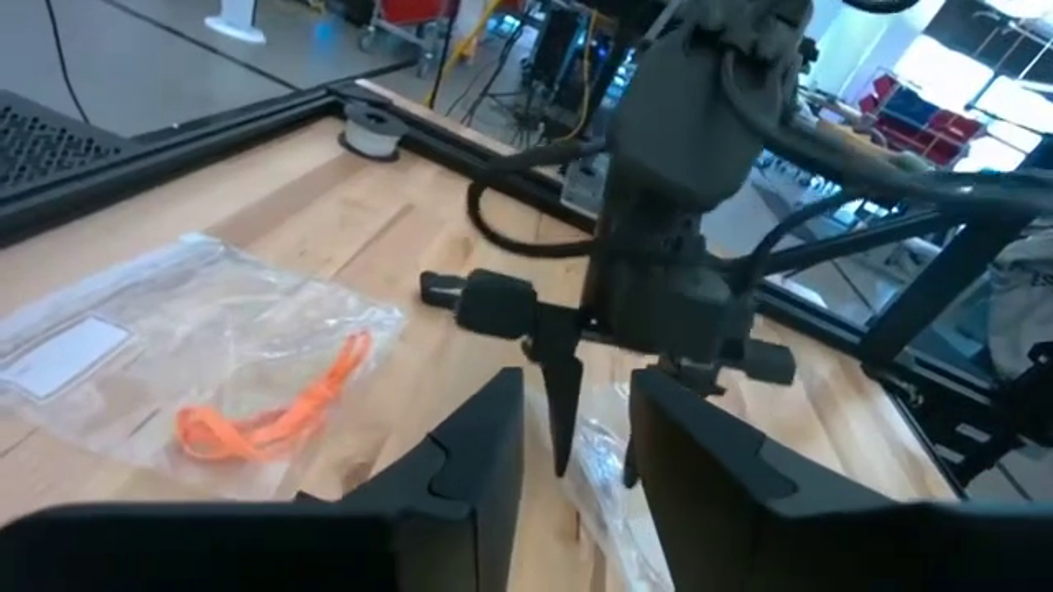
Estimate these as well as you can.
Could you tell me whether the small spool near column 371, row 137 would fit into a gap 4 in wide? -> Yes
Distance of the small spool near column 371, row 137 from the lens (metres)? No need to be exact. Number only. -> 0.56
